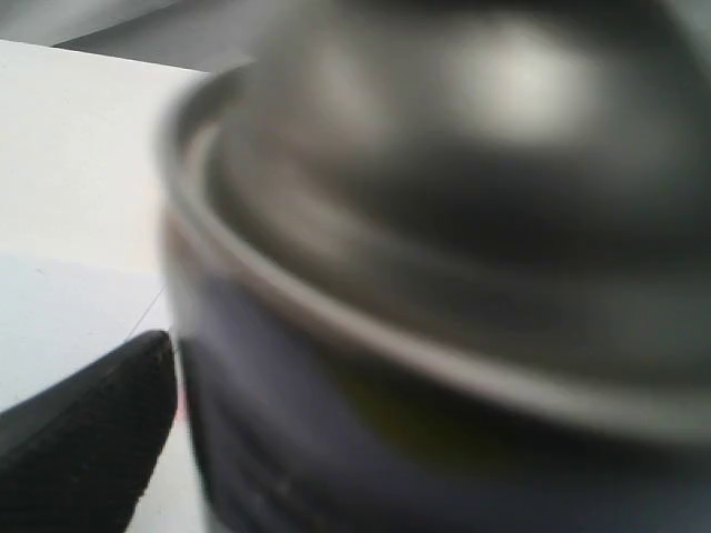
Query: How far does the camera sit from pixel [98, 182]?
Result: 11.3 in
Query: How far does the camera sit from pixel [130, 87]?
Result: 15.5 in
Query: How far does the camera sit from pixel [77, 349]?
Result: 7.7 in
